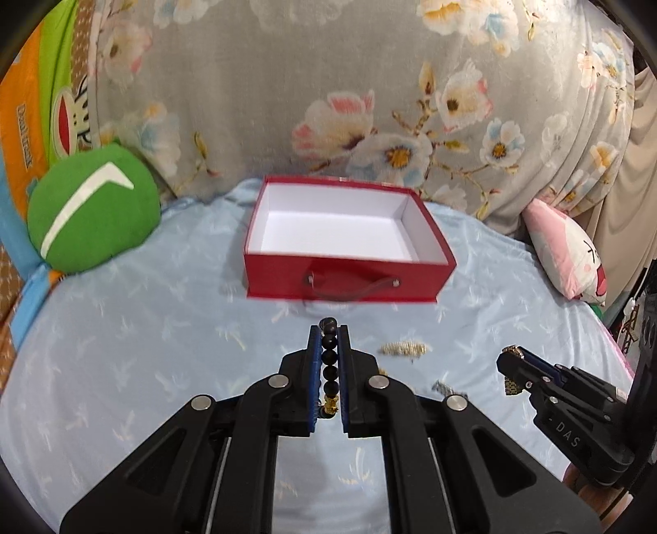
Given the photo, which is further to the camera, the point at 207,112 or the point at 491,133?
the point at 491,133

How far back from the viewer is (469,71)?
383mm

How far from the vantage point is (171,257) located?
1.370 feet

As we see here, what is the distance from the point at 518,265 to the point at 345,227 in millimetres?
518

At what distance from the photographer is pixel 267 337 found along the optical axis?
329mm

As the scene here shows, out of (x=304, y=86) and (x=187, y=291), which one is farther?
(x=304, y=86)

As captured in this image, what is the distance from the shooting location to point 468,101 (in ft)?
1.45

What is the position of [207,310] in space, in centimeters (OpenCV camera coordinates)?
(-18.2, 6.6, 34.7)

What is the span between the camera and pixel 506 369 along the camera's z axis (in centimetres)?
14.9

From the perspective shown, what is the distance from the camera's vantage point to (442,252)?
0.41 meters

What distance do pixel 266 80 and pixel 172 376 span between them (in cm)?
53.9

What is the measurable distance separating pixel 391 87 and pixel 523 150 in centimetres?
45.5

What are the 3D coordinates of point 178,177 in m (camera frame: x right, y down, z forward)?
(-0.375, -0.223, 0.524)

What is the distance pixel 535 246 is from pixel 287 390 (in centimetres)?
87.3

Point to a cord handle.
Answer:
(369, 290)

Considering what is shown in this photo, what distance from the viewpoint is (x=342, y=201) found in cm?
55.1

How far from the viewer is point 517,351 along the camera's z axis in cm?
15.7

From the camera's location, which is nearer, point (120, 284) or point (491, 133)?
point (120, 284)

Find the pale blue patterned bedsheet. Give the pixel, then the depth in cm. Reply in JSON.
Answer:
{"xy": [123, 349], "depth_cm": 25.5}

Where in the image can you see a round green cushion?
[93,210]
